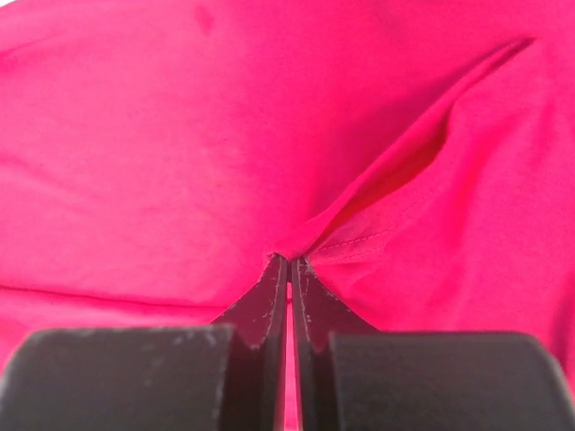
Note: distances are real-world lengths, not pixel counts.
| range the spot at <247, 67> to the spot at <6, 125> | 7.5 in |
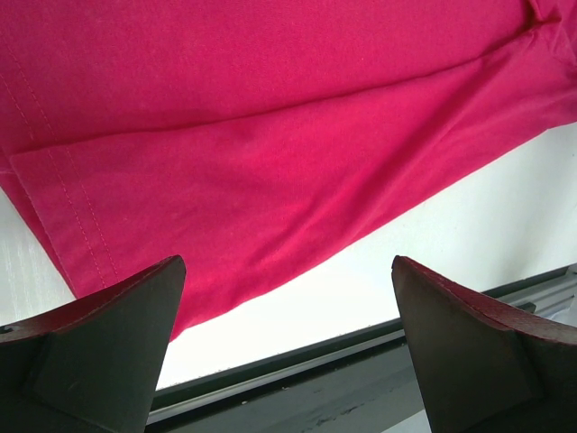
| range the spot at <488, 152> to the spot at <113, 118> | 12.5 in |
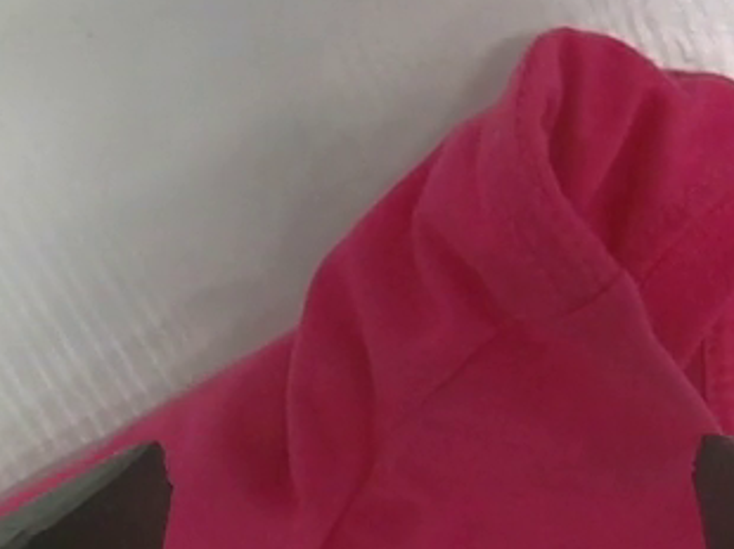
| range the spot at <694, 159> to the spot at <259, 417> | 4.0 in |
